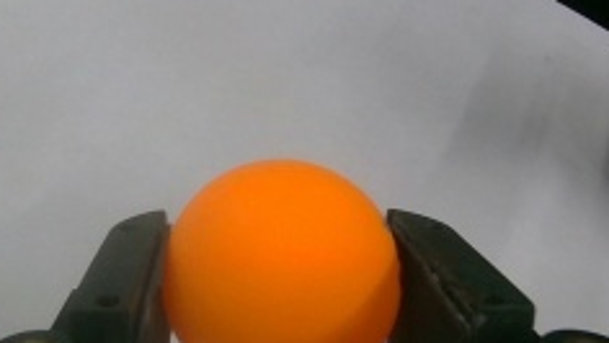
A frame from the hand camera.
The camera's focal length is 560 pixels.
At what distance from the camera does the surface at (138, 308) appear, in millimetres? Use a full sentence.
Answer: In this image, the depth of the surface at (138, 308) is roughly 63 millimetres.
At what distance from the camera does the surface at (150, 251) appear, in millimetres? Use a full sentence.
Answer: In this image, the depth of the surface at (150, 251) is roughly 76 millimetres.
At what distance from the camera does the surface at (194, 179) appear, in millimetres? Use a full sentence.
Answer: In this image, the depth of the surface at (194, 179) is roughly 223 millimetres.
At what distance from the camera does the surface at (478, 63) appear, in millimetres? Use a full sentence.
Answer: In this image, the depth of the surface at (478, 63) is roughly 363 millimetres.
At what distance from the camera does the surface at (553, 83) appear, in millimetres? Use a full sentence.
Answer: In this image, the depth of the surface at (553, 83) is roughly 378 millimetres.
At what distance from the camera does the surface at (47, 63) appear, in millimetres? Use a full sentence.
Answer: In this image, the depth of the surface at (47, 63) is roughly 234 millimetres.
